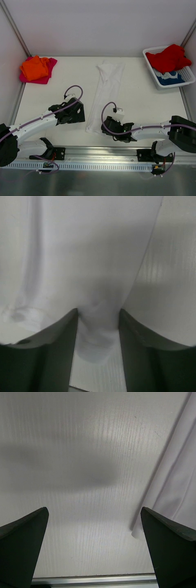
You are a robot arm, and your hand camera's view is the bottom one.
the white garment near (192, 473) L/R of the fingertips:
right
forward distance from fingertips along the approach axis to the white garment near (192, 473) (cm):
6
